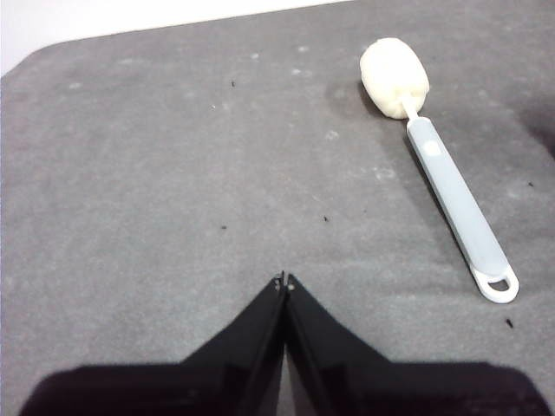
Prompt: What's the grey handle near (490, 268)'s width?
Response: Approximately 0.7 inches.

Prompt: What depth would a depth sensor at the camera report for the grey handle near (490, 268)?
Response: Approximately 8.5 inches.

